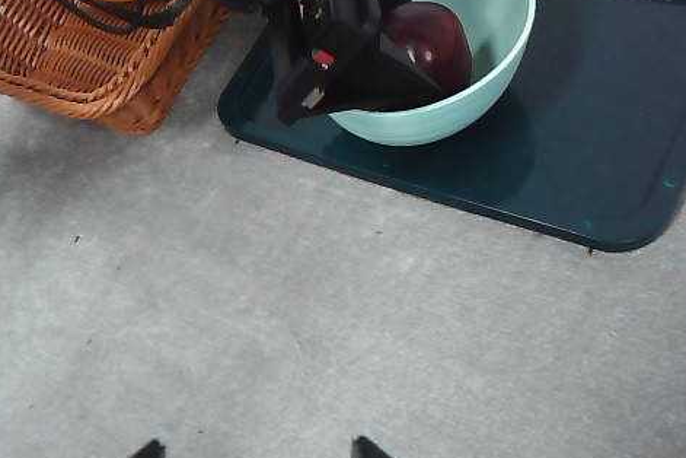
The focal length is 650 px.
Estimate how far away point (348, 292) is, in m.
0.350
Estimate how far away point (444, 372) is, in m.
0.316
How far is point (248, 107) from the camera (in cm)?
42.5
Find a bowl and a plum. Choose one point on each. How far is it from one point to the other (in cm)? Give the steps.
Bowl: pixel (462, 99), depth ≈ 30.7 cm
Plum: pixel (433, 40), depth ≈ 32.2 cm
Difference across the image ≈ 3.5 cm
Depth difference = 32.2 - 30.7 = 1.5 cm
Total distance = √(difference across the image² + depth difference²) = √(3.5² + 1.5²) = 3.8 cm
